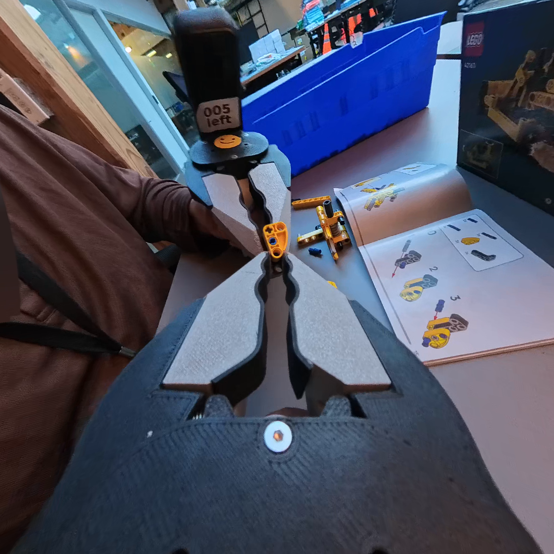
Operator: What's the distance to the blue bin near (344, 99) from the camera position (centimeters)? Round it.
Robot: 33 centimeters
Operator: Estimate depth: the surface at (265, 43). Answer in centimeters. Round it.
Robot: 295 centimeters
Operator: Find the depth of the open instruction booklet near (449, 284). Answer in centimeters. Round it.
Robot: 17 centimeters
Operator: How far is it from the Lego box near (509, 105) over to the yellow beam near (310, 201) (centimeters)? Round it.
Robot: 19 centimeters
